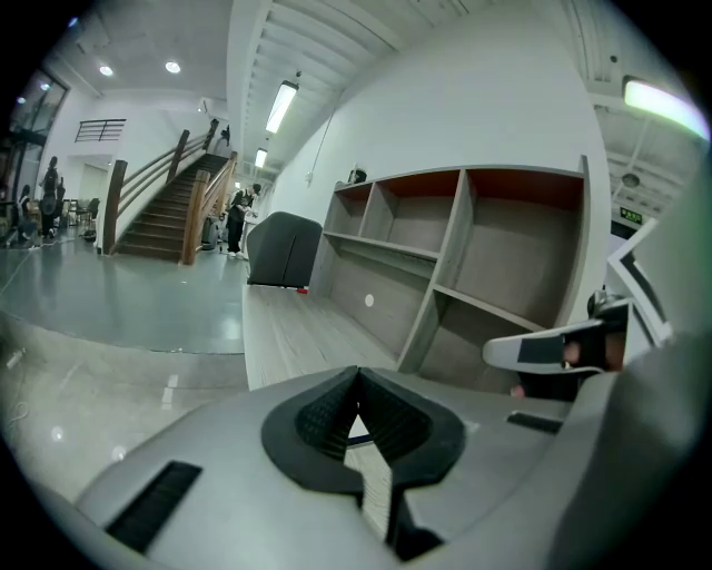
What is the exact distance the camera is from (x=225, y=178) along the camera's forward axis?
2819 millimetres

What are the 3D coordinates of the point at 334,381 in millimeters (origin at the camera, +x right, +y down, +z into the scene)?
(-12, 53, 85)

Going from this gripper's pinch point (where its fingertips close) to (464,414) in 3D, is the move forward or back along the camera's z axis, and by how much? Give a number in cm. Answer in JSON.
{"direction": "back", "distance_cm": 6.3}

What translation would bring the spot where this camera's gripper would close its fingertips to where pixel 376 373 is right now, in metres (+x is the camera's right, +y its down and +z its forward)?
(0.005, 0.001, -0.015)

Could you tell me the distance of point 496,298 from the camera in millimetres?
332

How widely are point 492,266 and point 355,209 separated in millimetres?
668

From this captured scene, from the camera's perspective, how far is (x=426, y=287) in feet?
1.61

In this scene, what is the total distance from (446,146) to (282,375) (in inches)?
32.70

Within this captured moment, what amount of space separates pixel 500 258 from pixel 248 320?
0.73 meters

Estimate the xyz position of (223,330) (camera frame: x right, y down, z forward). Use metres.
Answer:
(-0.929, 0.321, 0.982)

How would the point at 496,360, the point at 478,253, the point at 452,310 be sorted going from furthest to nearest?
the point at 452,310 → the point at 478,253 → the point at 496,360

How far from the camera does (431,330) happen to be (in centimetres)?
41.4

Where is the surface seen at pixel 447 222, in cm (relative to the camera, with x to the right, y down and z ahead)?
(27.5, -18.6, 44.8)

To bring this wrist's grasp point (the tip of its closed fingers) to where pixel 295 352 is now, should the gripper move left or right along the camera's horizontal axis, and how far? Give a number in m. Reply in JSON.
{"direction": "left", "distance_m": 0.167}

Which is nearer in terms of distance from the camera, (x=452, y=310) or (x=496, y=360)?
(x=496, y=360)

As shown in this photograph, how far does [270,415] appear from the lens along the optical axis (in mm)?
50

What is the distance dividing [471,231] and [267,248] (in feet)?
2.85

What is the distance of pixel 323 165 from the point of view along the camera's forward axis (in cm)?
130.8

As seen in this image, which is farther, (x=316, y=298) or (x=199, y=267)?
(x=199, y=267)

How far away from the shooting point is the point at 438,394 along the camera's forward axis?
0.06 m

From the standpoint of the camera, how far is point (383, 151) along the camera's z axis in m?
0.69

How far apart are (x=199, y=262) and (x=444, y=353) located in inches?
125.90

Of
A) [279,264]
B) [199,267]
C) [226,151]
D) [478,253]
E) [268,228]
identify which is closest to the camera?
[478,253]

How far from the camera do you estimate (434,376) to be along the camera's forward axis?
43.2cm

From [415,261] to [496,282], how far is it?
24.1cm

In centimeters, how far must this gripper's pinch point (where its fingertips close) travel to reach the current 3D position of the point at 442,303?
35.9

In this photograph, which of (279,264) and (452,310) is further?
(279,264)
